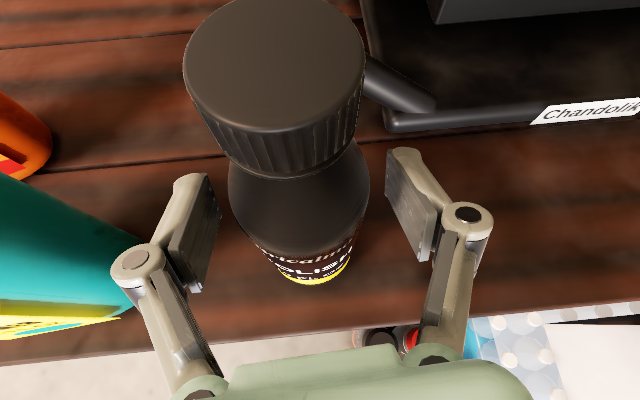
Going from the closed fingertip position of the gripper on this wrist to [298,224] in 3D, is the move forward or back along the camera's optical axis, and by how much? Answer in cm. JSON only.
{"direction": "back", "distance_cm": 4.7}

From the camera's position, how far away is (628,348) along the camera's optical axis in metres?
0.425

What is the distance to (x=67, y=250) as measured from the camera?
0.129 meters

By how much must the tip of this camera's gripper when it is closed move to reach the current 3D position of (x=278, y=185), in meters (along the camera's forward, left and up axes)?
(-0.059, 0.002, 0.000)

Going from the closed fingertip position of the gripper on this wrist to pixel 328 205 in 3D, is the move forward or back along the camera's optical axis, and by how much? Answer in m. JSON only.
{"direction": "back", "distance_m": 0.050}

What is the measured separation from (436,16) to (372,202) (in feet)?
0.508

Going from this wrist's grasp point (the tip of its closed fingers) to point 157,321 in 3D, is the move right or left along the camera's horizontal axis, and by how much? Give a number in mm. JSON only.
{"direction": "left", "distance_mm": 37}

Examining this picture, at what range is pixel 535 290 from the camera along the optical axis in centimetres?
19.3

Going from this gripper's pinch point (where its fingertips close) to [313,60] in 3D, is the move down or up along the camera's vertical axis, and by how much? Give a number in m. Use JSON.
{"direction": "up", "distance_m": 0.022}

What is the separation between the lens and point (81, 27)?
0.932ft

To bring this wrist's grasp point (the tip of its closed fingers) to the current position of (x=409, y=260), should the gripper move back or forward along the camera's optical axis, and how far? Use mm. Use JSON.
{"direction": "forward", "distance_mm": 66}

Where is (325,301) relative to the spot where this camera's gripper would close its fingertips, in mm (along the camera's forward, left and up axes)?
(57, -11, -66)

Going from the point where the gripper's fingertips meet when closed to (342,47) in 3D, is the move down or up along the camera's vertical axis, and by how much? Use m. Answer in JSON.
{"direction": "up", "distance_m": 0.025}

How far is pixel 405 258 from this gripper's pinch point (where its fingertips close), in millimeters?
100

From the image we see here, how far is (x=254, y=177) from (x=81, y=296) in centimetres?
12.5

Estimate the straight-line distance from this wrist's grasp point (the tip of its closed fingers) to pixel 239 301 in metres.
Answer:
0.098

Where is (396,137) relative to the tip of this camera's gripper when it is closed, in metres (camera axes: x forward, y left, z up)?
(0.101, -0.066, 0.044)

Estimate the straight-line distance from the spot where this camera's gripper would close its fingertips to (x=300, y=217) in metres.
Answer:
0.050

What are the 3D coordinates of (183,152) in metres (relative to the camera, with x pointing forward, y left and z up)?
(0.234, 0.102, 0.036)

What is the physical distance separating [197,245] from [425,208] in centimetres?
8.1
